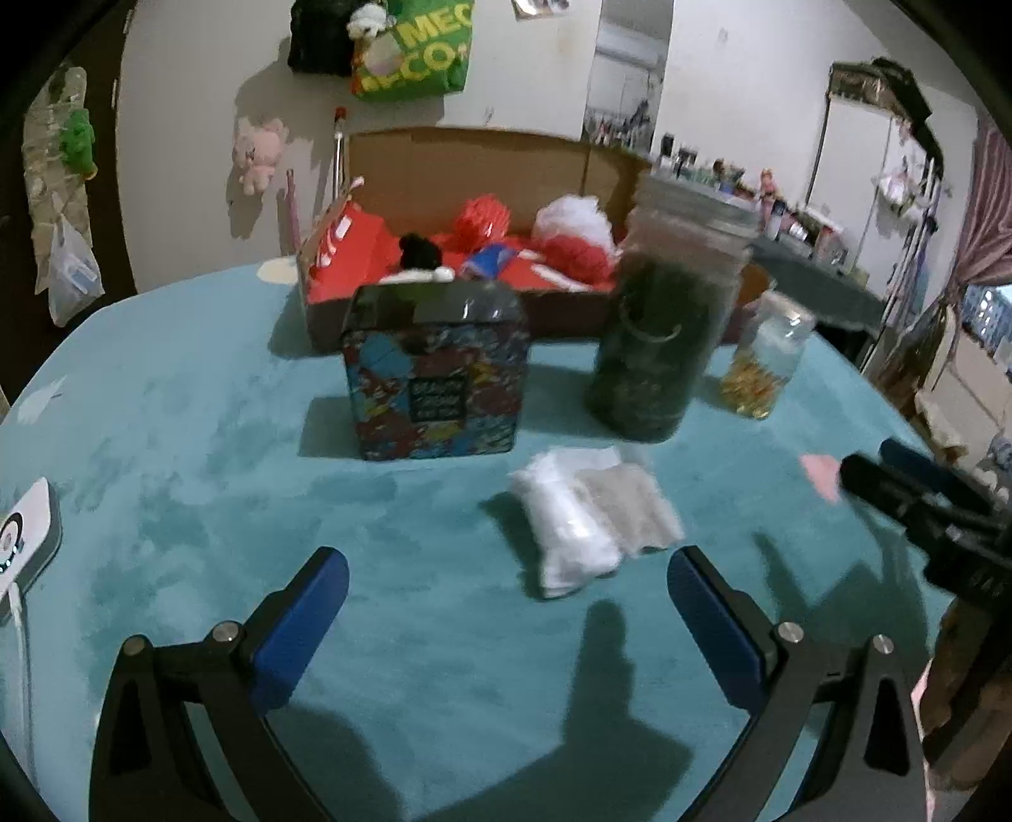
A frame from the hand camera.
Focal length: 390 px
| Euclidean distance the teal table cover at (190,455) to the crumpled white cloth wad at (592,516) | 7.4 inches. |
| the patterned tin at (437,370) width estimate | 2.6 inches. |
